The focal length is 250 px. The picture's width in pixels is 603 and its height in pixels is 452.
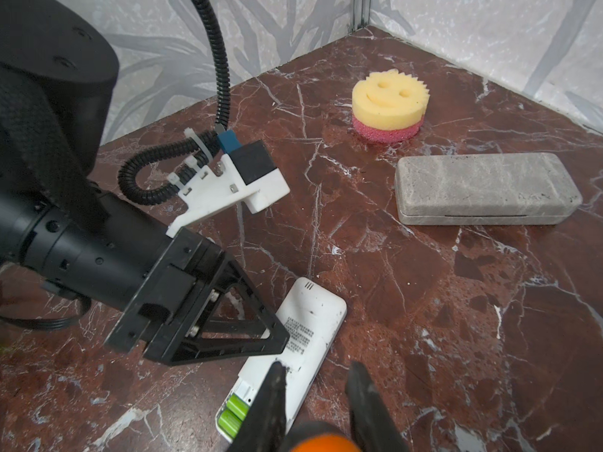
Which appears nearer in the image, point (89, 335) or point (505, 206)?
point (505, 206)

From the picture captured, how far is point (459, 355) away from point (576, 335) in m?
0.096

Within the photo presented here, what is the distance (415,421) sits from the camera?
0.185 metres

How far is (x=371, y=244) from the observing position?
0.266 m

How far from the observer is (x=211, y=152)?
199 millimetres

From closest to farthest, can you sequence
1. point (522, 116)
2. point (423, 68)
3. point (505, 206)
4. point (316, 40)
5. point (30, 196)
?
point (30, 196)
point (505, 206)
point (522, 116)
point (423, 68)
point (316, 40)

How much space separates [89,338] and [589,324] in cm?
45.0

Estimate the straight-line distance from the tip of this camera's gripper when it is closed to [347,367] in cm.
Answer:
13.5

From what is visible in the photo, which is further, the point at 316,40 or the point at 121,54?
the point at 316,40

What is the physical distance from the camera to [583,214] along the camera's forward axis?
9.79 inches

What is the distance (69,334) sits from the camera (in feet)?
0.866

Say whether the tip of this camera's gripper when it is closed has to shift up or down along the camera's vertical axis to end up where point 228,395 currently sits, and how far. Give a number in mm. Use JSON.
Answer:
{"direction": "down", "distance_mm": 73}

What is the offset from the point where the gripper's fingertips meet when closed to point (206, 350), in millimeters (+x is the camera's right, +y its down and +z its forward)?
(-61, 19, 63)

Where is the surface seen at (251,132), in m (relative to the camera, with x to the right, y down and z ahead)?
(-0.076, -0.135, 0.397)

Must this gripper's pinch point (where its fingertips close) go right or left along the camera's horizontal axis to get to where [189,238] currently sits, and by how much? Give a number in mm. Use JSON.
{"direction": "left", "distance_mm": 64}

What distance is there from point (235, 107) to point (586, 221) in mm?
482

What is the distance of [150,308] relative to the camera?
138 millimetres

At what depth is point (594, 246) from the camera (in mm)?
231

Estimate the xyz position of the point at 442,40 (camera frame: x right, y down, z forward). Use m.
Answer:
(0.262, -0.321, 0.460)

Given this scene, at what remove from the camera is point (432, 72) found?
0.416 m

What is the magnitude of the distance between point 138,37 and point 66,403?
1.598 ft

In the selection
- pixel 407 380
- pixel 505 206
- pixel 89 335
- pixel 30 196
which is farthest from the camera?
pixel 89 335

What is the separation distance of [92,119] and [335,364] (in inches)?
8.55

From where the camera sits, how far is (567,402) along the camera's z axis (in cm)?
17.6

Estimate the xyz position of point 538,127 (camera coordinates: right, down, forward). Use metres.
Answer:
(0.312, -0.121, 0.319)

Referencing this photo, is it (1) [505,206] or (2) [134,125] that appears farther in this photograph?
(2) [134,125]

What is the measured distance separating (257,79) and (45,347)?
0.458 meters
